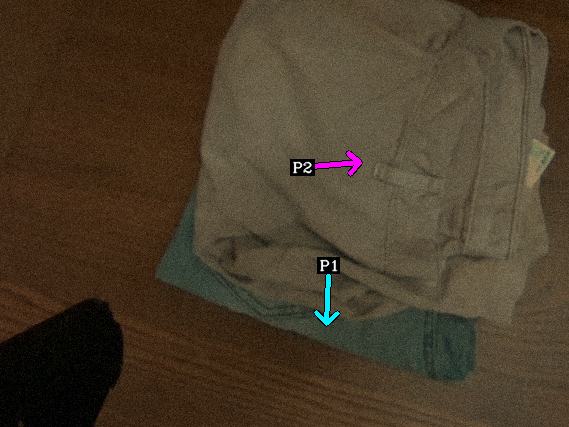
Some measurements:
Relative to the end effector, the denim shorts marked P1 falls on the left.
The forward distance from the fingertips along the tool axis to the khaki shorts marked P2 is 28.3 cm.
